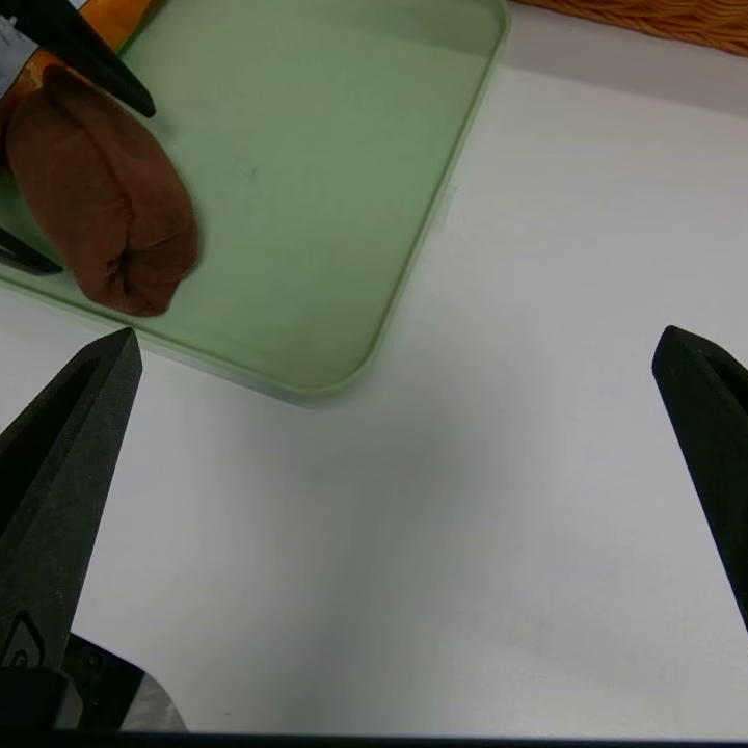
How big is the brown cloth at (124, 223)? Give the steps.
Actual size ≈ 12.3 cm
Endpoints: (38, 91), (172, 296)
Size in the image = sqrt((172 - 38)^2 + (296 - 91)^2) = 245 px
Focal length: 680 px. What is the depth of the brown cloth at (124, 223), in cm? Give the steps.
Distance = focal length * actual size / size in the image = 680 * 12.3 / 245 = 34.1 cm
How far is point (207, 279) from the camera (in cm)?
36.2
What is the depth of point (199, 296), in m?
0.360
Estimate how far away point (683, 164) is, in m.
0.346
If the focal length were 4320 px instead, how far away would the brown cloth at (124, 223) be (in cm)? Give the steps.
Distance = focal length * actual size / size in the image = 4320 * 12.3 / 245 = 216.9 cm
